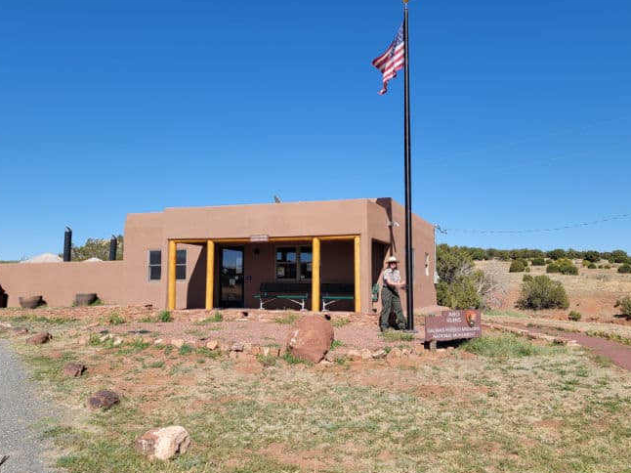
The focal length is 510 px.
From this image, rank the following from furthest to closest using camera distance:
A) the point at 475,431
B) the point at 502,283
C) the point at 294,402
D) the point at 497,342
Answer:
the point at 502,283 → the point at 497,342 → the point at 294,402 → the point at 475,431

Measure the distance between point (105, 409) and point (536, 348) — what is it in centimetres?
803

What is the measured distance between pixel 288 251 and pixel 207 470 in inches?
555

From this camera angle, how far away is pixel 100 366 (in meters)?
8.41

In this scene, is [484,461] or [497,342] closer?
[484,461]

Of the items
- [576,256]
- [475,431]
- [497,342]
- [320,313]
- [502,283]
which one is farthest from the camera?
[576,256]

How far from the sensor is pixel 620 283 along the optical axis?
34.8 metres

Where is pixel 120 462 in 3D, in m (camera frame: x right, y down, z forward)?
(-1.64, 1.91, 4.30)

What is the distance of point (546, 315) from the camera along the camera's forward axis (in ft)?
88.1

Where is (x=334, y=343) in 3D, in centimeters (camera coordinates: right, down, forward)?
(38, 212, 1000)

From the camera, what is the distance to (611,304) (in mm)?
29158

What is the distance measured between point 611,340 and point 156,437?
10.9m

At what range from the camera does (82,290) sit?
71.4 feet

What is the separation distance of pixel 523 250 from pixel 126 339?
6197 centimetres

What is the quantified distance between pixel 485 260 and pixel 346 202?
4785 centimetres

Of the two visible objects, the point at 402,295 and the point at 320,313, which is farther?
the point at 402,295

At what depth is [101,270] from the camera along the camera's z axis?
21.6 m

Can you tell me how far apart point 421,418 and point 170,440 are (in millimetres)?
2768

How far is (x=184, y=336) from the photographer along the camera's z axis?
11.3 meters

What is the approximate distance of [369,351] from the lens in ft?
30.0

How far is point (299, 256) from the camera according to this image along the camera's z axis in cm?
1807

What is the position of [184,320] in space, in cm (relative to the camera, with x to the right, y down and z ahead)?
(-391, 250, 1520)
